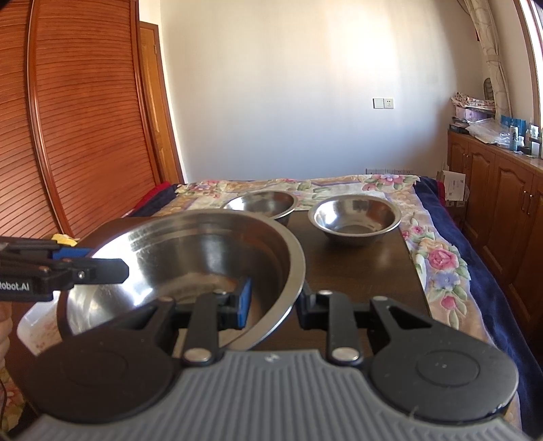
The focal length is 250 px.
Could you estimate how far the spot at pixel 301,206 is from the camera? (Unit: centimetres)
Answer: 115.9 cm, roughly.
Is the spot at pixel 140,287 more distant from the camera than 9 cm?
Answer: Yes.
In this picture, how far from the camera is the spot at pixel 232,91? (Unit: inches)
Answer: Depth: 78.3 in.
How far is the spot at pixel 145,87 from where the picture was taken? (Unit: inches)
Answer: The spot at pixel 145,87 sits about 46.0 in away.
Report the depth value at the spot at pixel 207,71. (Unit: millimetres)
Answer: About 1937 mm from the camera.
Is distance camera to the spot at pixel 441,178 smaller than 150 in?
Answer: Yes.
